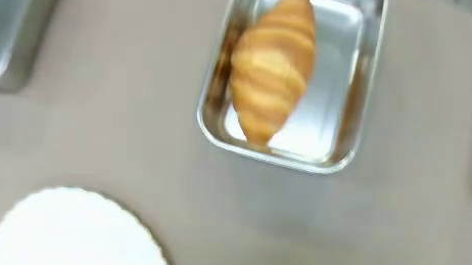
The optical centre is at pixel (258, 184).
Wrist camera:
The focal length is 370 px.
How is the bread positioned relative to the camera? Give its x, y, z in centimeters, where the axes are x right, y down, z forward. [1.1, -9.8, 27.8]
